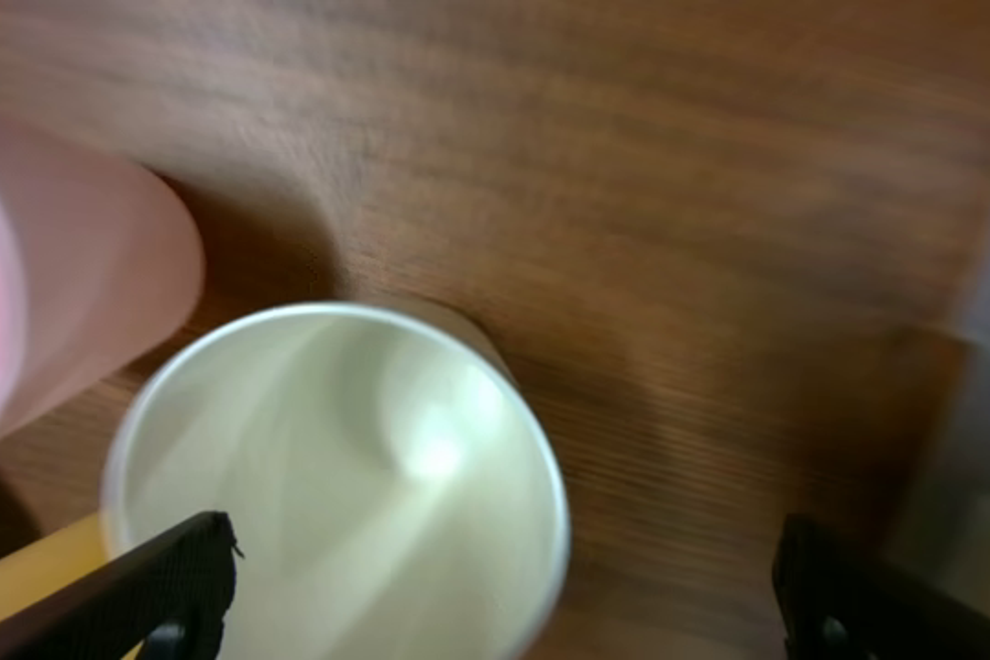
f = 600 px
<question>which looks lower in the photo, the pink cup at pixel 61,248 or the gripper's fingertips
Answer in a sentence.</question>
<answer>The gripper's fingertips are lower in the photo.</answer>
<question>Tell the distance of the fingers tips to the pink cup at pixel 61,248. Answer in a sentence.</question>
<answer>The gap between the jaw tips and the pink cup at pixel 61,248 is about 9.5 cm.</answer>
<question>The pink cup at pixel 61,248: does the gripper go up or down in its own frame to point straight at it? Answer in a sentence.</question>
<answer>In the gripper frame, pointing straight at the pink cup at pixel 61,248 requires the gripper to move up.</answer>
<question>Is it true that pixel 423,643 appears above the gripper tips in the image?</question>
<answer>No.</answer>
